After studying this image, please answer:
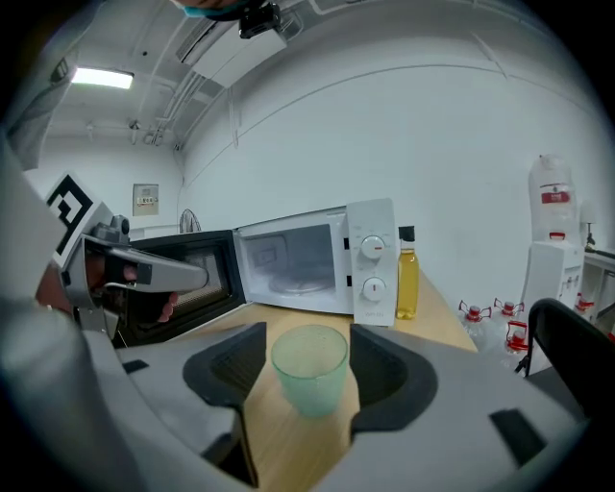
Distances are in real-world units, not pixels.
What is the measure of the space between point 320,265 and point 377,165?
26.48 inches

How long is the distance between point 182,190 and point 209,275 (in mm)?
2752

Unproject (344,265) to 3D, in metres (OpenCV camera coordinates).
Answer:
(0.077, 0.035, 0.291)

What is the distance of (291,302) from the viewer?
36.4 cm

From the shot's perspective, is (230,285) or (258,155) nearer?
(230,285)

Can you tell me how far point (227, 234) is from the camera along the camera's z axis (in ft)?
1.258

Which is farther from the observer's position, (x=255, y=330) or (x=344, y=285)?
(x=344, y=285)

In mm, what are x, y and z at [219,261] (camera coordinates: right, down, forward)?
(-248, 38, 375)

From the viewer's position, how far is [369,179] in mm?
768

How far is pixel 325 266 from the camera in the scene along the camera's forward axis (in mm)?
589

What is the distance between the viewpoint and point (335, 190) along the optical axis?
0.875 m

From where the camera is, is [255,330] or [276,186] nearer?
[255,330]

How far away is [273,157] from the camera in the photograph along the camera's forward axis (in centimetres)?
106.0

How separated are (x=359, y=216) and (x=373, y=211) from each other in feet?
0.077

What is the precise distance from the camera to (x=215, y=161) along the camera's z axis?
4.759 ft

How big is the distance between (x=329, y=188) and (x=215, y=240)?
0.757 meters

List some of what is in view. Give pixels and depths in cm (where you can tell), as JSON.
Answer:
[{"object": "yellow oil bottle", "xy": [406, 280], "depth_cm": 25.6}, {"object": "pale green translucent cup", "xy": [310, 370]}, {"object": "white microwave", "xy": [308, 258], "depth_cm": 62.8}]

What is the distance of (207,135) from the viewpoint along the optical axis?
59.32 inches
